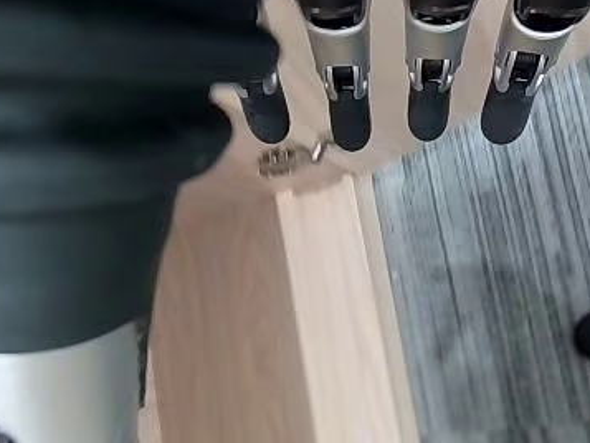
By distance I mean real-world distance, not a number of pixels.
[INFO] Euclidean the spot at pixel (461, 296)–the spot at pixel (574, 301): 12.0 cm
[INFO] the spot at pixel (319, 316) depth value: 62.0 cm
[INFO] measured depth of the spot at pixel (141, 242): 5.8 cm
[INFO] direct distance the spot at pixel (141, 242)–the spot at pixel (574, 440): 61.9 cm
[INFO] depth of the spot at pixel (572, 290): 55.2 cm
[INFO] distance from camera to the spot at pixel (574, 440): 53.5 cm
